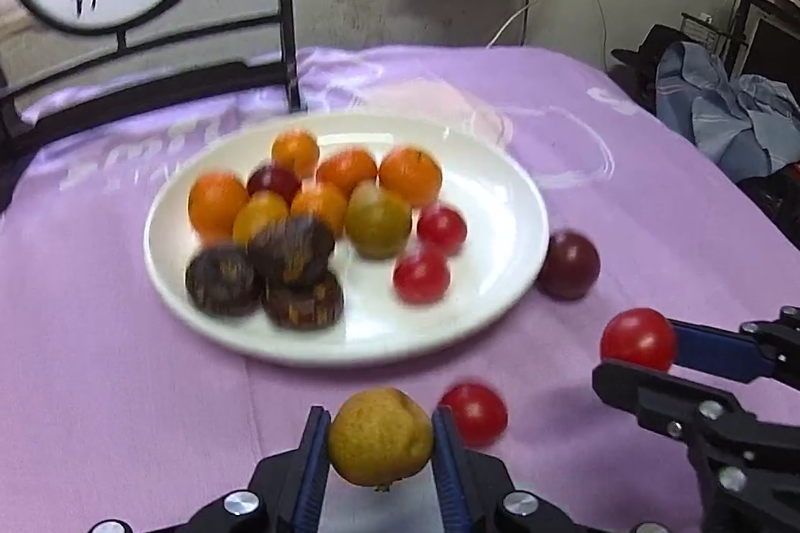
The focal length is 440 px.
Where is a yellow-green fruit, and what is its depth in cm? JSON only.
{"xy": [381, 446], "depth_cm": 10.2}
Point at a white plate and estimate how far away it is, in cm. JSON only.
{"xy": [499, 199], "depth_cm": 29.7}
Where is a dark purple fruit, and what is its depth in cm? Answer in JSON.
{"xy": [567, 265], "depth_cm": 23.9}
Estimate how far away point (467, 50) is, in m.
0.526
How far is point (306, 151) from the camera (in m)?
0.309
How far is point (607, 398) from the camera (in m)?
0.137
